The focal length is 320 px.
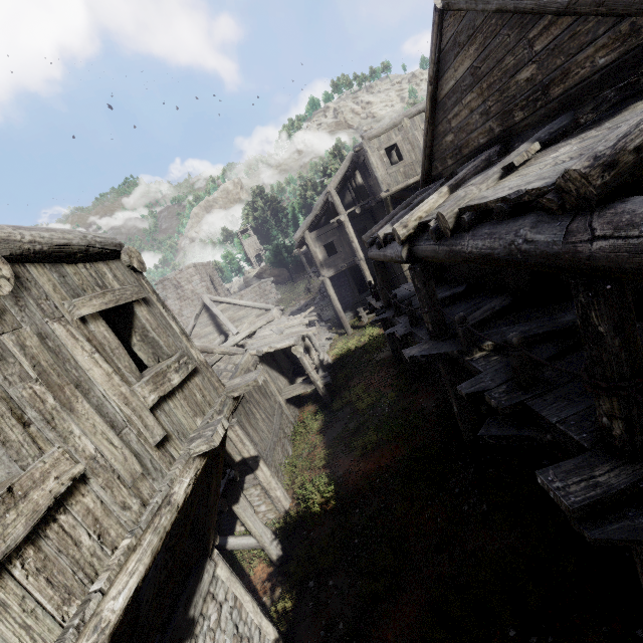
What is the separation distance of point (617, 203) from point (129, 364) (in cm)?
490

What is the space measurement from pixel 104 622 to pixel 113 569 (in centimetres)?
30

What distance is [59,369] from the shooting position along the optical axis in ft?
9.56

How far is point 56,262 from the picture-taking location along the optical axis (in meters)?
3.55

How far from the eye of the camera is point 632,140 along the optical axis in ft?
8.32

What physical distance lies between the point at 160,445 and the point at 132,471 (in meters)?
0.55

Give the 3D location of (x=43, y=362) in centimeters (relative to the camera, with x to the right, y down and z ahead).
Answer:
(-243, 36, 281)

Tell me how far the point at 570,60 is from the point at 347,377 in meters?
14.7

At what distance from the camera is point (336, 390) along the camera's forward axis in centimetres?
1695

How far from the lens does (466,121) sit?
7.18 metres

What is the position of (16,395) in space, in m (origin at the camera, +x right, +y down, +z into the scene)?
(-2.35, 0.57, 2.48)

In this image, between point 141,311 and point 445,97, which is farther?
point 445,97

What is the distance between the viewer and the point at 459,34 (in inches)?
242

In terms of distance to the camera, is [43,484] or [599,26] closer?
[43,484]

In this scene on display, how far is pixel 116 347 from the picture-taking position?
12.0ft

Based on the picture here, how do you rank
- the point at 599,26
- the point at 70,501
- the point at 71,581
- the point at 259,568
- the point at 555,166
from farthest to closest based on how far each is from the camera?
the point at 259,568 > the point at 599,26 > the point at 555,166 > the point at 70,501 > the point at 71,581

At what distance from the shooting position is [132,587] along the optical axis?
2.47m

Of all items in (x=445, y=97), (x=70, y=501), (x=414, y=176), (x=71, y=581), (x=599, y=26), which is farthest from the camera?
(x=414, y=176)

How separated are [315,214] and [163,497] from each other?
2036 centimetres

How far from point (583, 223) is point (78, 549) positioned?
4.67m

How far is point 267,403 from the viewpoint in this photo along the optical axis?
14594mm

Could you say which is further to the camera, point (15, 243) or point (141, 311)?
point (141, 311)

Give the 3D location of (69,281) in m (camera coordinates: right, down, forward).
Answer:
(-2.81, -0.44, 3.59)
